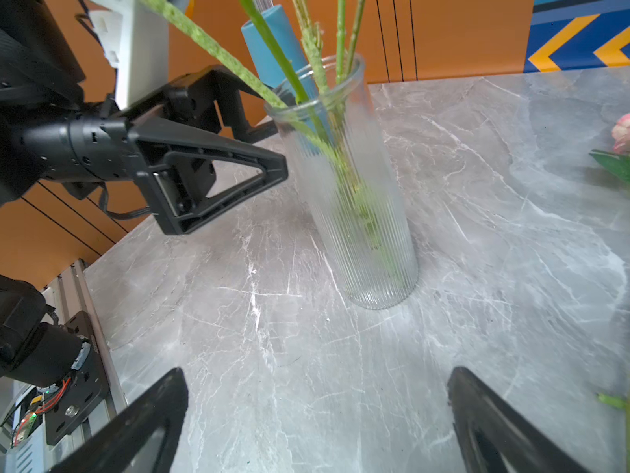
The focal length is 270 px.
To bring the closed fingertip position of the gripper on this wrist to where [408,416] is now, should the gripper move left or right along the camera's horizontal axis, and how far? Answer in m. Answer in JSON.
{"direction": "right", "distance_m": 0.073}

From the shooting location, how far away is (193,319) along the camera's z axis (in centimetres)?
35.7

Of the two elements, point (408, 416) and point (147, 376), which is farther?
point (147, 376)

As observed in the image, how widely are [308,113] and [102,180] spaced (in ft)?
0.54

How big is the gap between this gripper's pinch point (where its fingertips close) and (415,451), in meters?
0.16

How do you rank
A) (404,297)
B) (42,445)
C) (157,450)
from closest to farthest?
(157,450)
(404,297)
(42,445)

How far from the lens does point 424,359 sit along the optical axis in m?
0.23

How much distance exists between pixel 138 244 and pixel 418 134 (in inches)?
22.53

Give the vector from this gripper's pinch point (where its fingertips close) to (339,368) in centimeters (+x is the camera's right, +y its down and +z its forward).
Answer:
(2.3, 6.6, 15.3)

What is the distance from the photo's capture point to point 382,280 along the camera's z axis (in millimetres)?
244

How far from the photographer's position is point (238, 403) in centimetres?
26.4

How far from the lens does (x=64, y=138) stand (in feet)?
0.60

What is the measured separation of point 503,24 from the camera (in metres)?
0.45

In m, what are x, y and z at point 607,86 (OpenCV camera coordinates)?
(0.395, -0.189, 0.347)

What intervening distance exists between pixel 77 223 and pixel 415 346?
721mm

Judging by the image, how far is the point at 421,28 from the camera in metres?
0.53

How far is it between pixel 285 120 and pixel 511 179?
0.29 m

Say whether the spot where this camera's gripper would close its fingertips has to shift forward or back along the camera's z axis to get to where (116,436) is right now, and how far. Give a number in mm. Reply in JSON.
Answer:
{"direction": "back", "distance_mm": 29}

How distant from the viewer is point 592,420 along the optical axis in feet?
0.56

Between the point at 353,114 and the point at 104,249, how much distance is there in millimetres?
721

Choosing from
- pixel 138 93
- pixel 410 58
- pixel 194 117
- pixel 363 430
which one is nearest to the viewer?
pixel 138 93

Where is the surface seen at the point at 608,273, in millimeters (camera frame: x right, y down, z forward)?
(242, 28, 217)

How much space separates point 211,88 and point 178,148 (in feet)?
0.32

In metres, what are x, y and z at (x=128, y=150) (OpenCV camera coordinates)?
(-0.104, -0.045, 0.147)

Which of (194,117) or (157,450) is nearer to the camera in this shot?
(157,450)

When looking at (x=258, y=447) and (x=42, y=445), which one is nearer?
(x=258, y=447)

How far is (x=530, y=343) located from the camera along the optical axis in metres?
0.21
